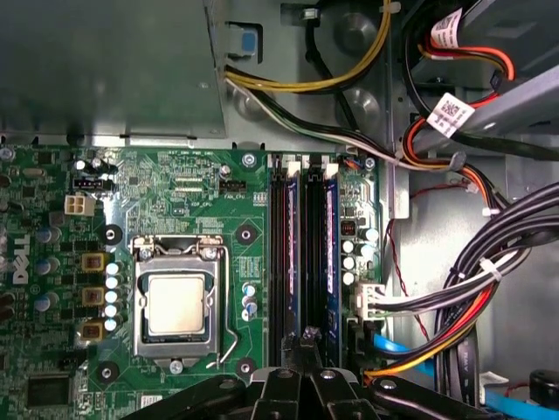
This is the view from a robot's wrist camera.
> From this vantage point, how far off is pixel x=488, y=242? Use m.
0.162 m
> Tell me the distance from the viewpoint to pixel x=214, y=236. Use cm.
19.6 cm
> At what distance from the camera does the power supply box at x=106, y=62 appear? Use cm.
11.7 cm
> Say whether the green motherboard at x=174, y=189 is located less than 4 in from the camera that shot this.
no
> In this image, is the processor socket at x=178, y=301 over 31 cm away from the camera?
no
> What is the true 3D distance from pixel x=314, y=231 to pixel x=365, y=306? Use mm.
49 mm
